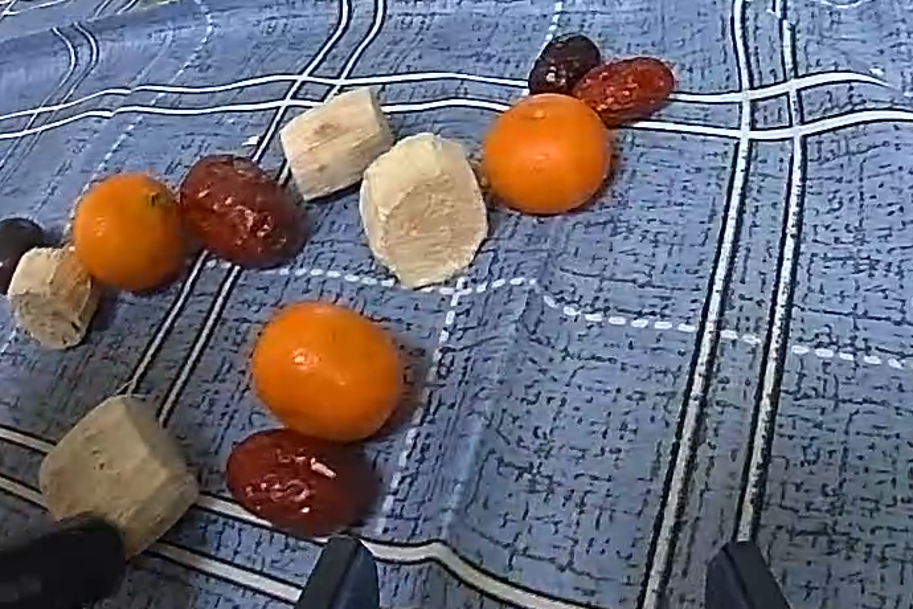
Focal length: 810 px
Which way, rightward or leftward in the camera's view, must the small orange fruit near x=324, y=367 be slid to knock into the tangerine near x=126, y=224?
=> leftward
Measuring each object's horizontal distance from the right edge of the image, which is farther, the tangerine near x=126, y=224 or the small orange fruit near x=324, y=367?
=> the tangerine
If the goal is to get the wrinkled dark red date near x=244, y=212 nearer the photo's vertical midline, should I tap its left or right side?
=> left
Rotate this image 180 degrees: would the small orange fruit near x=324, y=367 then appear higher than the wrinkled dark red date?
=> yes
